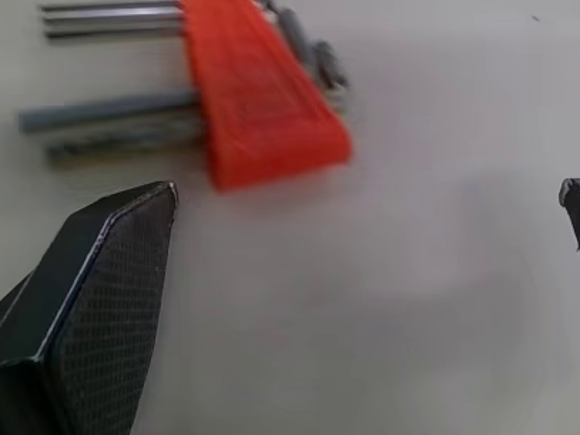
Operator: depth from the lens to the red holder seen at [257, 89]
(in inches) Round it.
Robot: That's 5 inches.
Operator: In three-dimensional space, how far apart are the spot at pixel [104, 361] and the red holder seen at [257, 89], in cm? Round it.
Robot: About 7 centimetres.
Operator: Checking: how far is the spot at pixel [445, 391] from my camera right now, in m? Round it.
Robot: Maybe 0.11 metres.
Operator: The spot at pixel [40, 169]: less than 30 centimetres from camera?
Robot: yep
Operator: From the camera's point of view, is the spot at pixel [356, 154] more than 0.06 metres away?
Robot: yep
